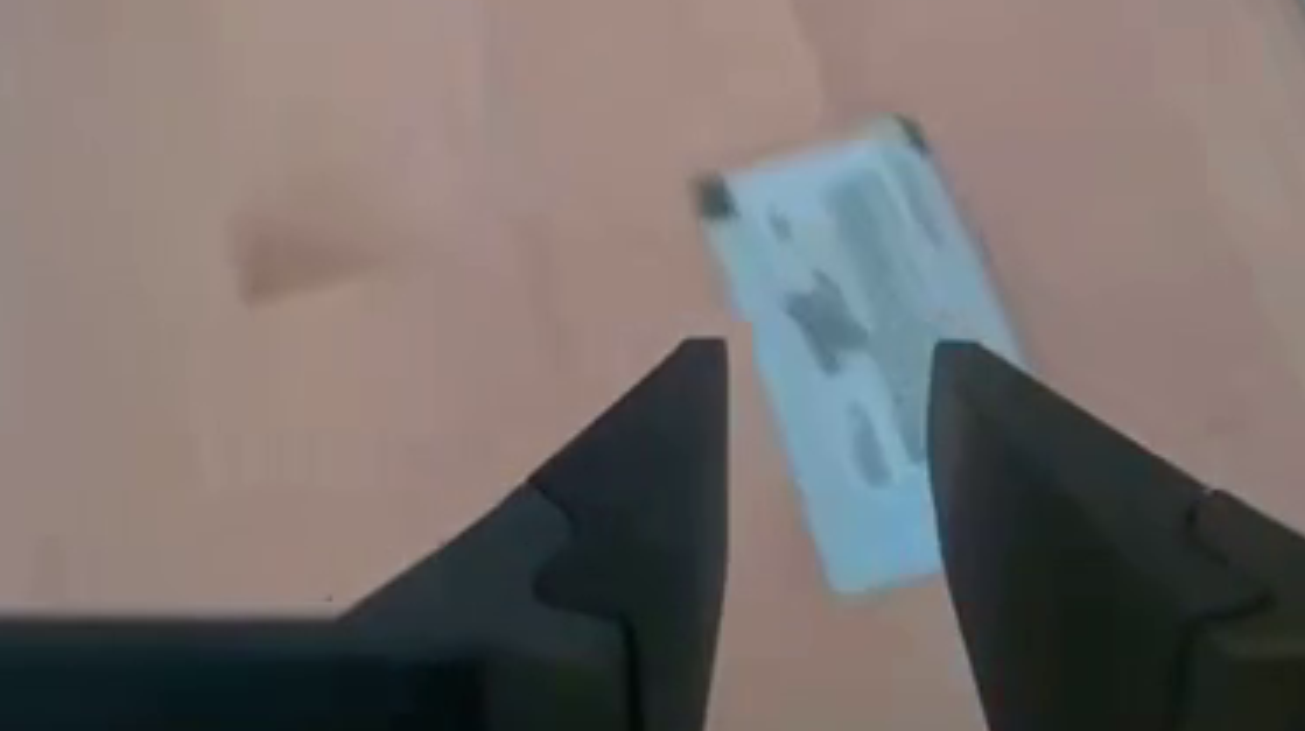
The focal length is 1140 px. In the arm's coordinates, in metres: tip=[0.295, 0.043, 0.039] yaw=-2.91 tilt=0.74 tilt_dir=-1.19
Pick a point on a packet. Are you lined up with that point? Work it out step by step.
Packet: pixel (837, 309)
Going straight down, the gripper lands at: (850, 484)
Offset right in the picture ≈ -0.001 m
Offset up in the picture ≈ 0.025 m
Picture right, in the arm's axes = (cos(yaw), sin(yaw)) = (cos(-2.91), sin(-2.91)) = (-0.973, -0.230)
Picture up, in the arm's axes = (-sin(yaw), cos(yaw)) = (0.230, -0.973)
Move = offset right * picture right + offset up * picture up = -0.001 * (-0.973, -0.230) + 0.025 * (0.230, -0.973) = (0.007, -0.024) m
Target = tip + move = (0.295, 0.043) + (0.007, -0.024) = (0.302, 0.019) m
Length of the move = sqrt(0.007^2 + (-0.024)^2) = 0.025 m
Lined up (within 0.02 m)? 0.025 >= 0.02, so no
